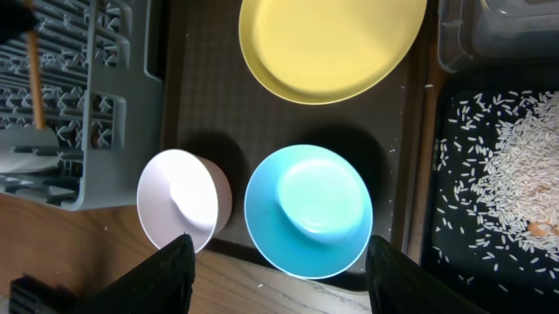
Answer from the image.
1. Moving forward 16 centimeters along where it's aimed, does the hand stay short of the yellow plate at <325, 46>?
Yes.
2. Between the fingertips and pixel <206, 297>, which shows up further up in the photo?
The fingertips.
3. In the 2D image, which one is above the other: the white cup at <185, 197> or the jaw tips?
The white cup at <185, 197>.
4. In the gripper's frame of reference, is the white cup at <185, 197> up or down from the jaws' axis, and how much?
Down 12.8 centimeters.
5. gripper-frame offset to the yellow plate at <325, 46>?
Right 4.8 centimeters / up 5.3 centimeters / forward 23.8 centimeters.
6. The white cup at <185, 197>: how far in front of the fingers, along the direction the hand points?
23.5 centimeters.
